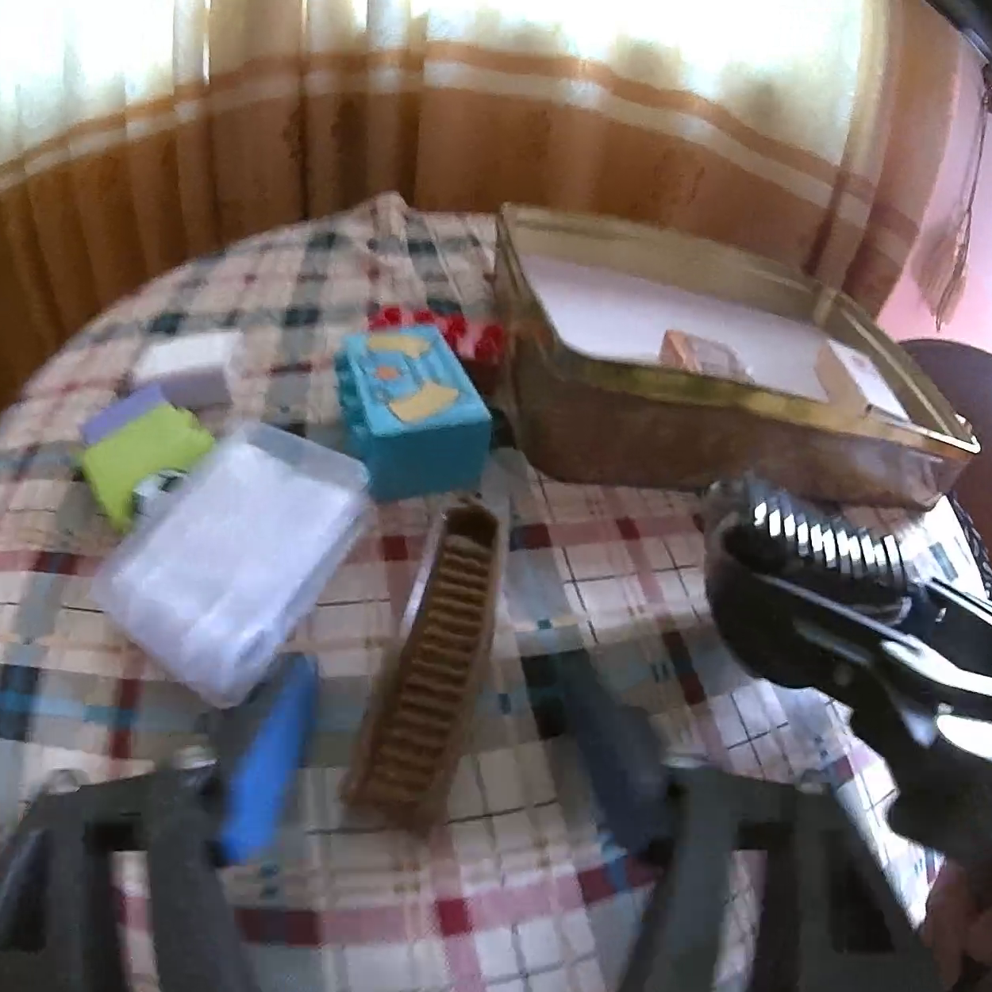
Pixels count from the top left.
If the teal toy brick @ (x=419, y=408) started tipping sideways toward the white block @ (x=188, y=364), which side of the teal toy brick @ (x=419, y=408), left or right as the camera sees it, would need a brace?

Left.

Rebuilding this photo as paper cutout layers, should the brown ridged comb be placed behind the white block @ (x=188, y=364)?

No.

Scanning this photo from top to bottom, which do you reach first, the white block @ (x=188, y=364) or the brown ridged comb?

The white block.

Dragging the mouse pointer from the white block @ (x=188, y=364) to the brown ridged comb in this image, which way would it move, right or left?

Right.

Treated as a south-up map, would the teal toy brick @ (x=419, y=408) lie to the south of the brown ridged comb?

Yes.

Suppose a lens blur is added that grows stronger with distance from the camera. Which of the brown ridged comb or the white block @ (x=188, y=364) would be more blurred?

The white block.

